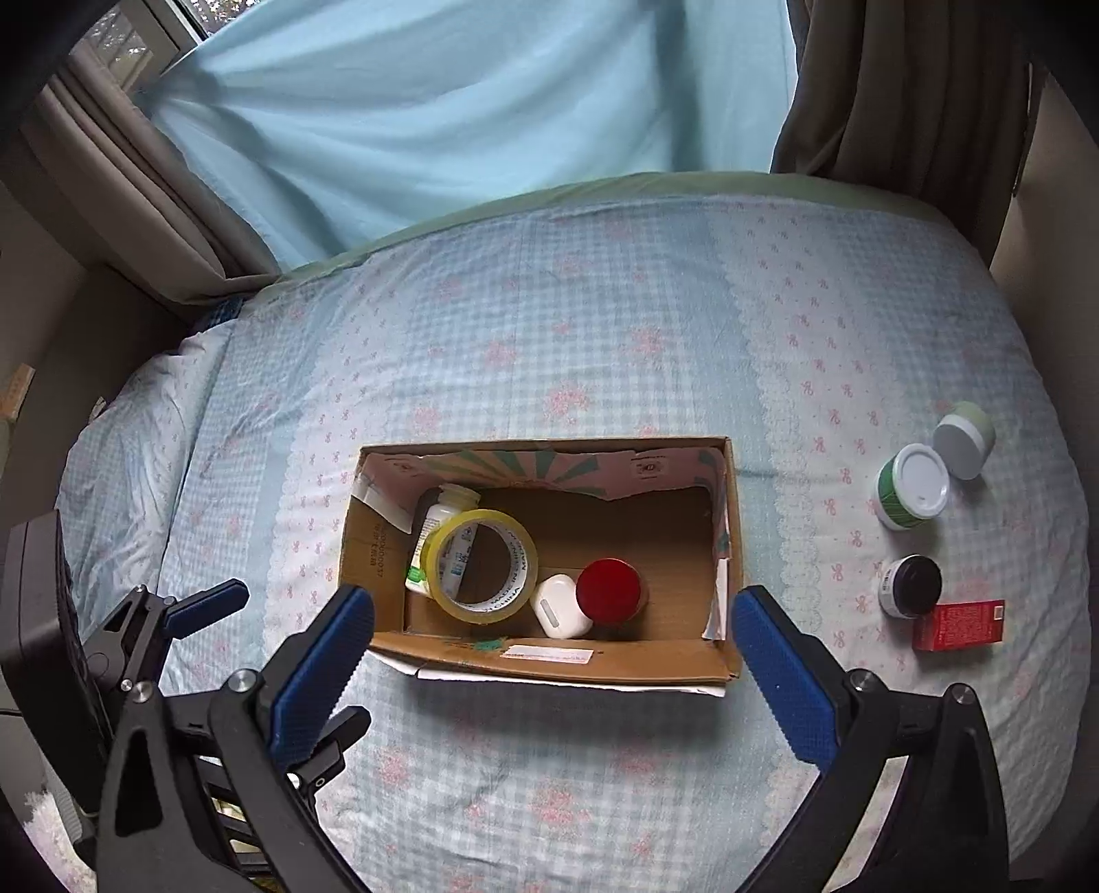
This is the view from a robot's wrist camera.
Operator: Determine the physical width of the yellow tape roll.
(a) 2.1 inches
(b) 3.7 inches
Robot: b
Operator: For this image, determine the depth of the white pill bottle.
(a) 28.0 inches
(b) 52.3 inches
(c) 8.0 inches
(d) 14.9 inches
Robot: d
